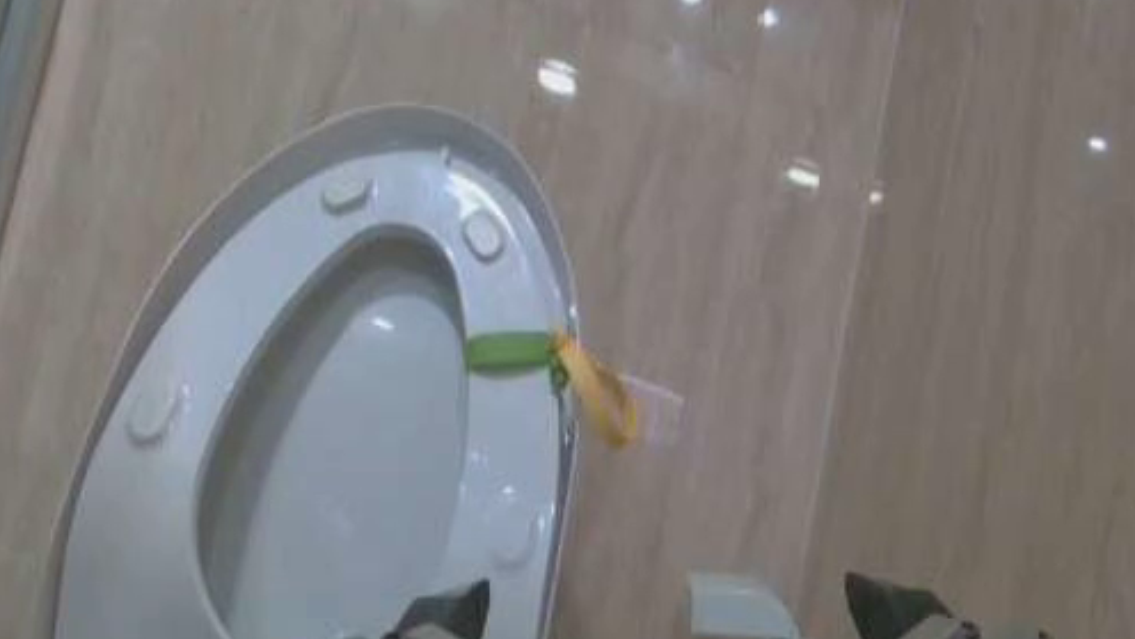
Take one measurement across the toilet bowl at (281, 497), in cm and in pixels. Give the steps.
Actual size ≈ 36.6 cm
Endpoints: (84, 458), (557, 554)
Apparent size = sqrt((557 - 84)^2 + (554 - 458)^2) = 483 px
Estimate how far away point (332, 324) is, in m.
0.670
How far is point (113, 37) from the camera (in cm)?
93.1
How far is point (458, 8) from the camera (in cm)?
96.7
